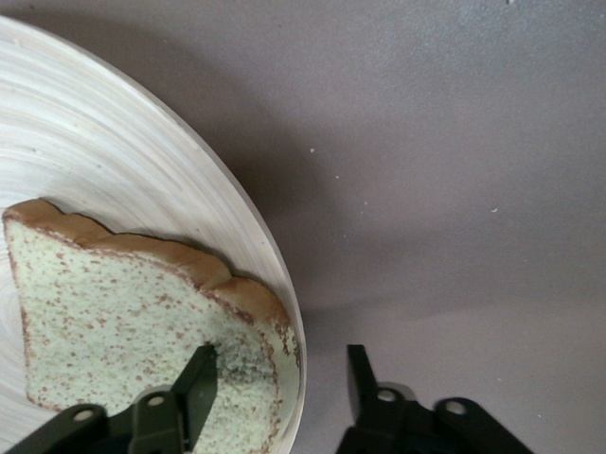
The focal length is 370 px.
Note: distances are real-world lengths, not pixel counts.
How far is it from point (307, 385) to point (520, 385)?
0.402 feet

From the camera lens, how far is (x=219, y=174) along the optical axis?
13.0 cm

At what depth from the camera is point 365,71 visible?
15.9cm

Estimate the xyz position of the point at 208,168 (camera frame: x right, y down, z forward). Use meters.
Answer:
(-0.034, -0.021, 0.130)

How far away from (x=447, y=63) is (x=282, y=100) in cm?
7.3

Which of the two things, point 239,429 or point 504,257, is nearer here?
point 239,429

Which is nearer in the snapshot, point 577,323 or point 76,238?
point 76,238

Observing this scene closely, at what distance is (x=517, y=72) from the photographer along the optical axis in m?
0.15

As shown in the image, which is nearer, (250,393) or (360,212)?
(250,393)

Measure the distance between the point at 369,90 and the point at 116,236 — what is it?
125 millimetres

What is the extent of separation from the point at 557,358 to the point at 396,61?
0.18 m

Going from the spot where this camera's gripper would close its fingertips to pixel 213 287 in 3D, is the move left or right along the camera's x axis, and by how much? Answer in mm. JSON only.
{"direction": "left", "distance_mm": 24}

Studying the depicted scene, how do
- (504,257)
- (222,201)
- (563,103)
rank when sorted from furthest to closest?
(504,257), (563,103), (222,201)

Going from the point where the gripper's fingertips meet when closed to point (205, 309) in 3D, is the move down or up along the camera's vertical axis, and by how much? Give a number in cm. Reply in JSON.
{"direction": "up", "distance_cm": 2.9}

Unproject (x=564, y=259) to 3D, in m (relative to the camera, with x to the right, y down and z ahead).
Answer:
(0.129, 0.015, 0.180)

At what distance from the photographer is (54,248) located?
0.459 ft

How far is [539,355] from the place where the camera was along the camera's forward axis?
0.655 feet

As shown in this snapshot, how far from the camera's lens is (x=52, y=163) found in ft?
0.49

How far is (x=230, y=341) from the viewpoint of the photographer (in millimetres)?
143

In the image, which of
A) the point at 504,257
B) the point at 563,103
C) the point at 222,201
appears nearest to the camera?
the point at 222,201

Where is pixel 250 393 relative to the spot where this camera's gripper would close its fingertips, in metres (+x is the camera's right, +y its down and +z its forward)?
(-0.012, 0.009, -0.013)

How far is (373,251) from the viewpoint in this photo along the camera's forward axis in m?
0.19

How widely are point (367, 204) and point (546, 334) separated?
0.12m

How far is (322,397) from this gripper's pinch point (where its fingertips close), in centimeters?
7.7

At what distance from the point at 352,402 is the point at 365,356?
0.059ft

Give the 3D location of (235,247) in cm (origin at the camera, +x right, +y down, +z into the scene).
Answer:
(-2.7, 0.7, 14.3)

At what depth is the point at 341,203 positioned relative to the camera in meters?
0.18
